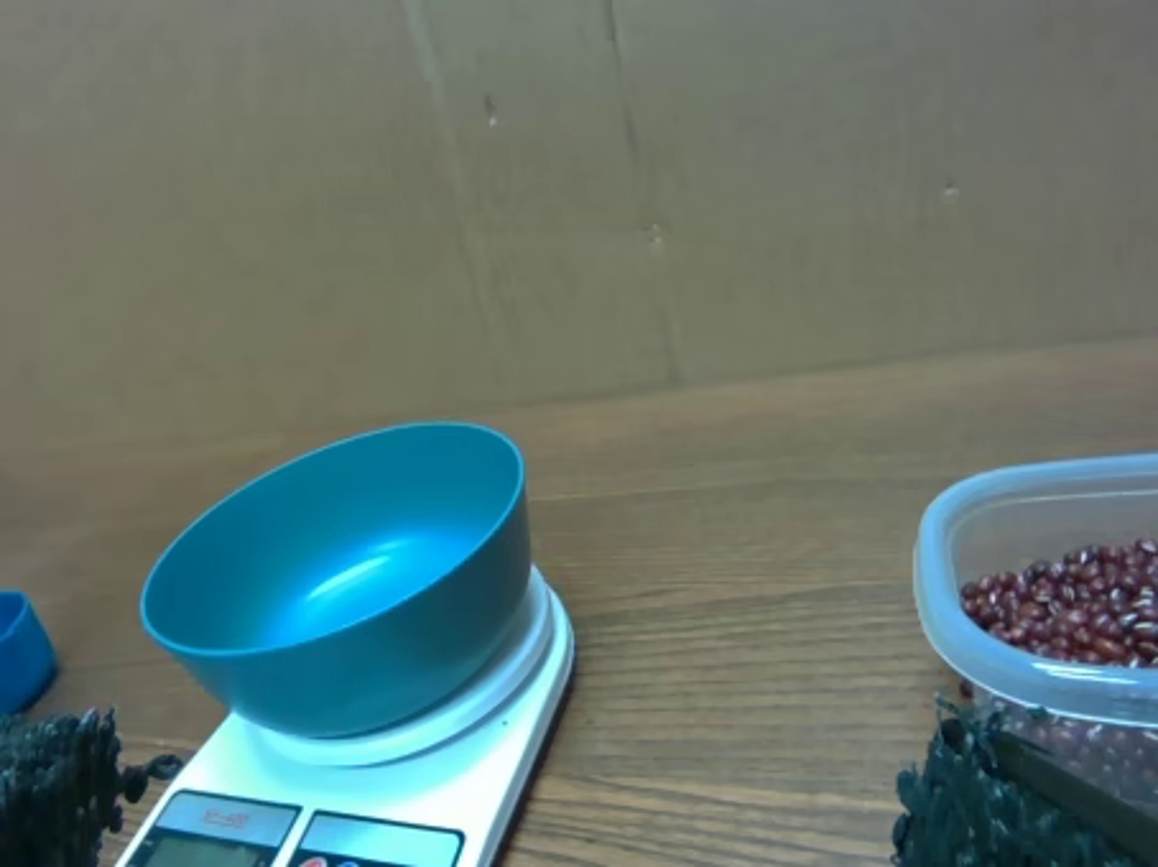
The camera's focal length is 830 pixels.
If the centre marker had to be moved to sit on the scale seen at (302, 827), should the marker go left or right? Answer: left
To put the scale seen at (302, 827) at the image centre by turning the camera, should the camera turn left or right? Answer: left
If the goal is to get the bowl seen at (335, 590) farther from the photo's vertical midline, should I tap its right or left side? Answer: right
